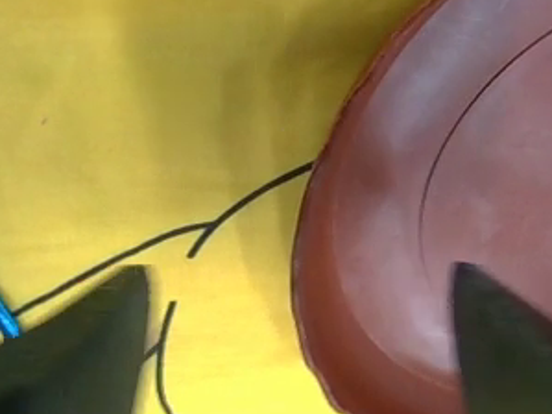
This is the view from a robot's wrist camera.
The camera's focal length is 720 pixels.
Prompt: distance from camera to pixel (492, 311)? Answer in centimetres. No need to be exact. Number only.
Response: 12

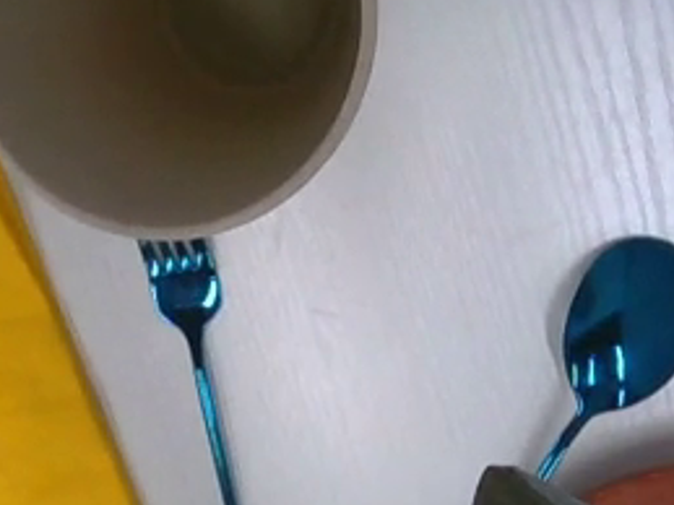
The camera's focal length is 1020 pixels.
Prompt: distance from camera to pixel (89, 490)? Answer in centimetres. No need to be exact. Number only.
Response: 37

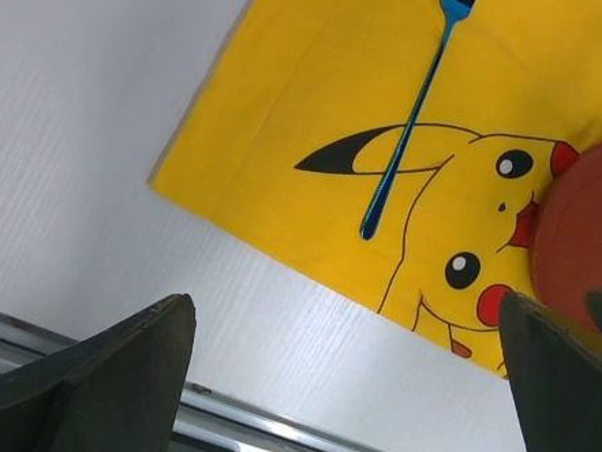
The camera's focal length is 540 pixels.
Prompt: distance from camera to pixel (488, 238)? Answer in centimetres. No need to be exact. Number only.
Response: 39

